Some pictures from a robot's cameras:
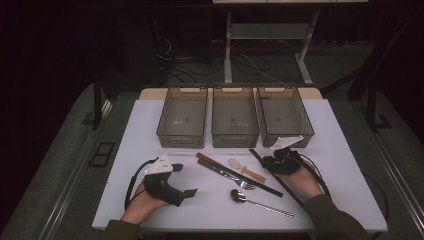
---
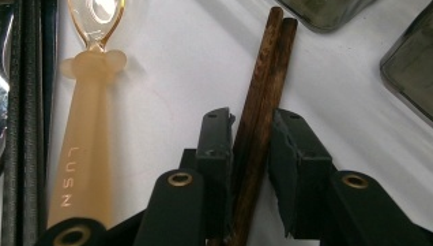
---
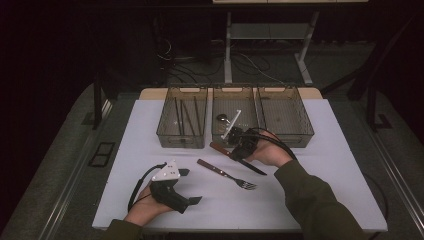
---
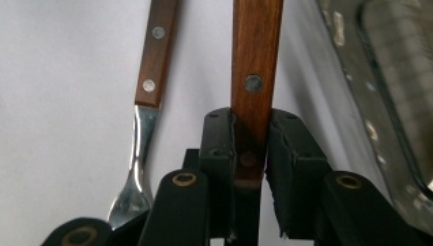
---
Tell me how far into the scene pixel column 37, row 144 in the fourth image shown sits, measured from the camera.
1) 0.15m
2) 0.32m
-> 1
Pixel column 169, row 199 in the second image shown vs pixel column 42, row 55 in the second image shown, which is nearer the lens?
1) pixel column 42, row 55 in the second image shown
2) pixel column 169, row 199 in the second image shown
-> 2
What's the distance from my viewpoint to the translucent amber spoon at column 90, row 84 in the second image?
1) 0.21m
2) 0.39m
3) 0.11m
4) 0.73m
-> 3
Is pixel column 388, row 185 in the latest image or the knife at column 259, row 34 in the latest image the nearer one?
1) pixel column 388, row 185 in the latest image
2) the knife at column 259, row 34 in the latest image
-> 2
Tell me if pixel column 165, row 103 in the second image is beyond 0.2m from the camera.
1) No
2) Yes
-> 1
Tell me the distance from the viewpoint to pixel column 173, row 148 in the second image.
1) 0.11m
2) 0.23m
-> 1
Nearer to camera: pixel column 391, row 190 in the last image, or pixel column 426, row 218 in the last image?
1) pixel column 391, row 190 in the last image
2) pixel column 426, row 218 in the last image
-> 2
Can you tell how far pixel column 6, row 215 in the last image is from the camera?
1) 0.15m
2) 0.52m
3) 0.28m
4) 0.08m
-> 1
